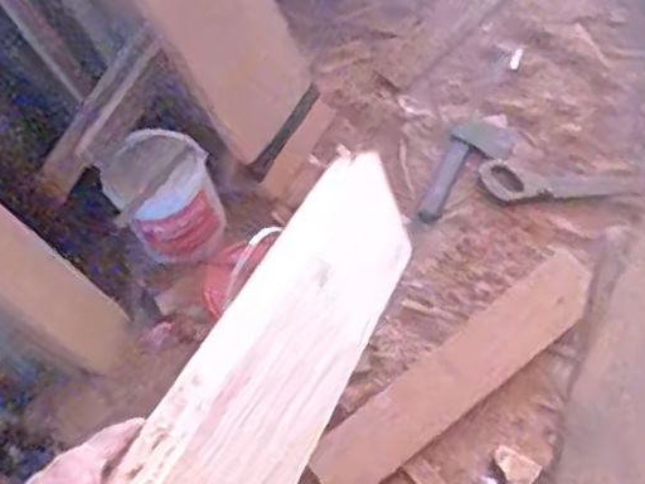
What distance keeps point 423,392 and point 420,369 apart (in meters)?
0.04

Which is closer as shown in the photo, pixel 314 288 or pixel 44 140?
pixel 314 288

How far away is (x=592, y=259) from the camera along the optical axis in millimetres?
1421

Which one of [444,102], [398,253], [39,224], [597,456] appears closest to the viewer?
[398,253]

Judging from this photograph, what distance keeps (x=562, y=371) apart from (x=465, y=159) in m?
0.47

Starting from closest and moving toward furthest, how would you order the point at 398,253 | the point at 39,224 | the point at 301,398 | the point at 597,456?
the point at 301,398 < the point at 398,253 < the point at 597,456 < the point at 39,224

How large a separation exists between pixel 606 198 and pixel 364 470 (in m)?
0.63

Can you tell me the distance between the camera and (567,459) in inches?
52.59

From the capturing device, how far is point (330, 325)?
0.69m

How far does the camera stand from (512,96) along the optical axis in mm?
1704

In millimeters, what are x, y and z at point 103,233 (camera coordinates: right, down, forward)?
(-384, -14, 1529)

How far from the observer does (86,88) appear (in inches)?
56.33

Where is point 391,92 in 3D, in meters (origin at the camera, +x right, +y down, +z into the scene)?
(0.139, -0.302, 1.763)

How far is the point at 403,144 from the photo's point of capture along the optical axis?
5.602ft

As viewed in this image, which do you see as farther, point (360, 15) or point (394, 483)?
point (360, 15)

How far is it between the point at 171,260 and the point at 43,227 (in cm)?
24.5

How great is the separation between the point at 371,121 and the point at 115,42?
54.5cm

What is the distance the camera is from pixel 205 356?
595 mm

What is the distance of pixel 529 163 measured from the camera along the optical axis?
5.286 ft

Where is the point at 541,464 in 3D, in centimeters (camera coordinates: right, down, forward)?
(33.8, 34.4, 134.5)

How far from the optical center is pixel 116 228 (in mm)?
1533

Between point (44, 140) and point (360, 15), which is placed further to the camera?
point (360, 15)

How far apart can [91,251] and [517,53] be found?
0.92 m
